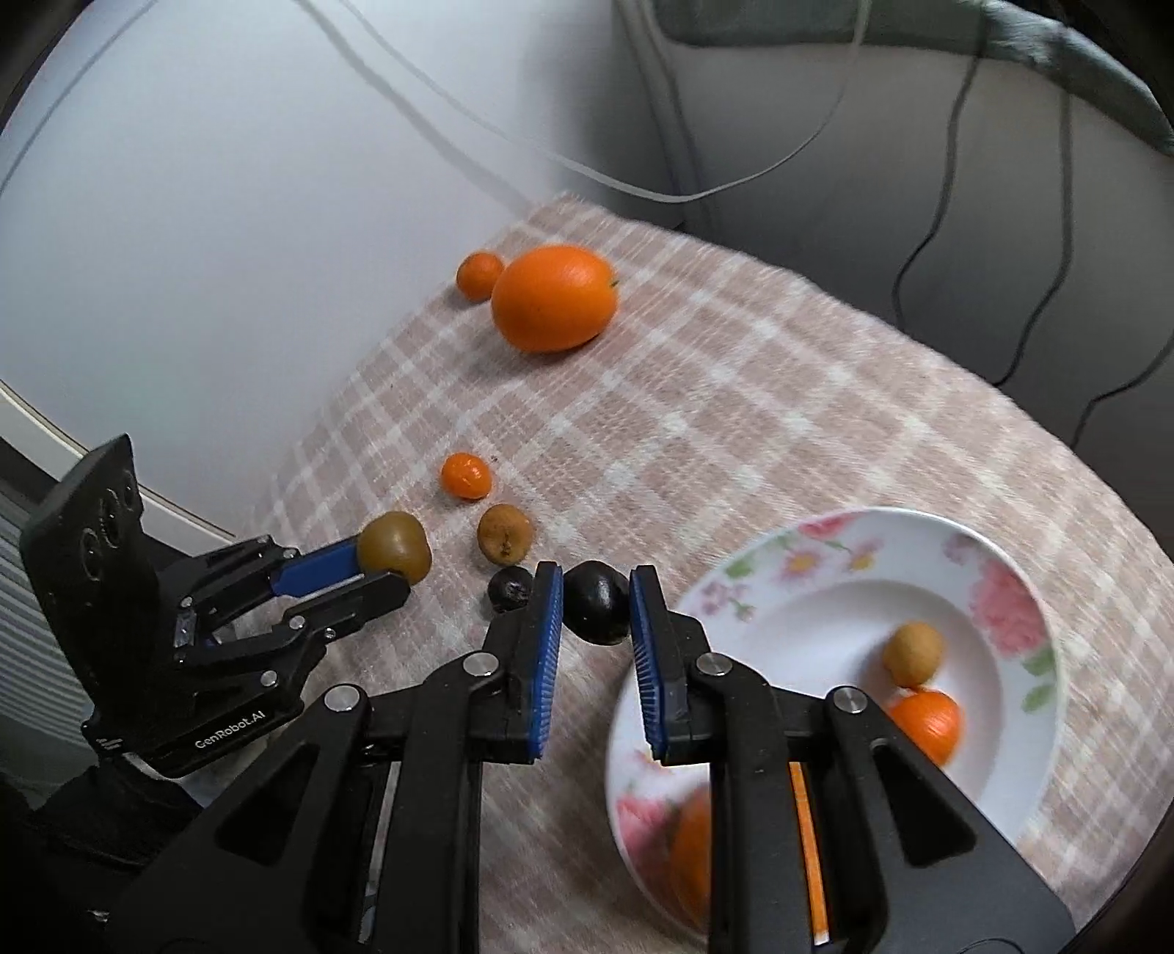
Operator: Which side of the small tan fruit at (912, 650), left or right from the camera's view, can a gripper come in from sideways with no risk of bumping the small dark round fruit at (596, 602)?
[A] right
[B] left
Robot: [A] right
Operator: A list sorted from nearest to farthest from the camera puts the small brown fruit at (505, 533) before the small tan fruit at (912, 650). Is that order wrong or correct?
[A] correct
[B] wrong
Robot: [B] wrong
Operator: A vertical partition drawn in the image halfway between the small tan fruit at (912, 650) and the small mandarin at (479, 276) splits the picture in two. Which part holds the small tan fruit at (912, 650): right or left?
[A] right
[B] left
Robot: [A] right
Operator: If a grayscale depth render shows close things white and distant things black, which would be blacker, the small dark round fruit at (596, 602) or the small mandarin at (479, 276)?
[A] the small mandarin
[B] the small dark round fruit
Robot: [A] the small mandarin
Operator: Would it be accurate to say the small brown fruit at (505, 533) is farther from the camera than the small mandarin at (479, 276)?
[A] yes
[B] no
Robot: [B] no
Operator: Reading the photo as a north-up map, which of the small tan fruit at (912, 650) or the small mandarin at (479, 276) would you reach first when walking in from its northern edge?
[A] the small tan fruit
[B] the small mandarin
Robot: [B] the small mandarin
